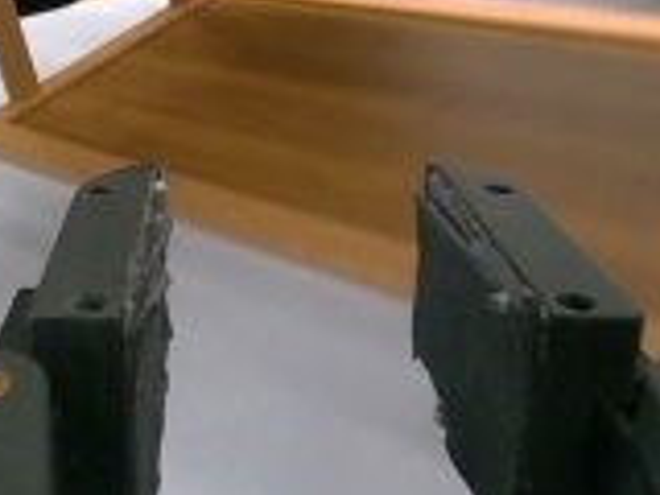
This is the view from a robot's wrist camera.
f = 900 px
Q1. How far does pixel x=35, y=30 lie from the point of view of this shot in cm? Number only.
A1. 59.7

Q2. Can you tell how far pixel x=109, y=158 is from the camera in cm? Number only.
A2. 42.9

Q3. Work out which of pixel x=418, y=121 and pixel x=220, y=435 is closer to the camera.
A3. pixel x=220, y=435

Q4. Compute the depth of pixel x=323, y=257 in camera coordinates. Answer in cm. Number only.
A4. 34.6

